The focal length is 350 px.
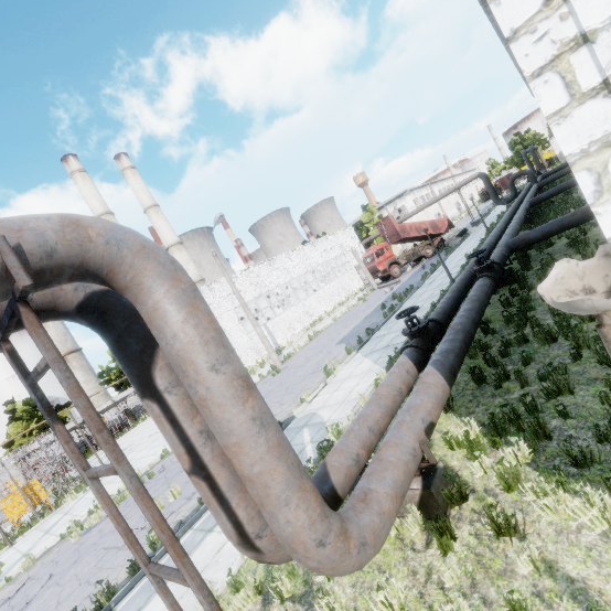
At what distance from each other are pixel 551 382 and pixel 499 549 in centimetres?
311

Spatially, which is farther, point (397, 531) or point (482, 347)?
point (482, 347)

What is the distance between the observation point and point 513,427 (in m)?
5.68

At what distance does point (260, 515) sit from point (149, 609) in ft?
15.6

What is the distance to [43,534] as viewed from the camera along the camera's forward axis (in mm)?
15885

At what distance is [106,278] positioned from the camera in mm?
3087

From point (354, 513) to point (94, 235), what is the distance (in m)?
3.85

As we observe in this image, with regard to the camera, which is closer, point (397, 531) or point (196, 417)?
point (196, 417)

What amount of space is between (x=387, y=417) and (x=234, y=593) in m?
3.80

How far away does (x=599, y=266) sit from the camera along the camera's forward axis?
4.62ft

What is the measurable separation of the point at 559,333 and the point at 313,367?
11.7 meters

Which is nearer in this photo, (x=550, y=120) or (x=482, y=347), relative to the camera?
(x=550, y=120)

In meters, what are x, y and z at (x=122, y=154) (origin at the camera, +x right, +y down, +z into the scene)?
(-25.79, -21.25, 50.59)

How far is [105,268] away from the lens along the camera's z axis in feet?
9.90

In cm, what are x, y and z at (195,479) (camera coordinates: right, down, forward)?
(-124, 197, 399)

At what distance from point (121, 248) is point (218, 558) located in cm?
672

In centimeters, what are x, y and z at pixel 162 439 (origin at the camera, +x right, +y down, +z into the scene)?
(-884, 831, 2184)

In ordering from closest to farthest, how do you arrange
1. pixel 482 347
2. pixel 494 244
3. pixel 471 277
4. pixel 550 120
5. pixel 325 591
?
pixel 550 120
pixel 325 591
pixel 482 347
pixel 471 277
pixel 494 244

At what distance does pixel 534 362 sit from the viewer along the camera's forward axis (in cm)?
743

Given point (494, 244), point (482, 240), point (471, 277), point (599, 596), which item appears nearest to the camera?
point (599, 596)

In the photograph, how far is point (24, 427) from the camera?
3548 centimetres

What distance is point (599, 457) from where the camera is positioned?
4.35m

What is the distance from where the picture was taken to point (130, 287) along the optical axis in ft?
10.4
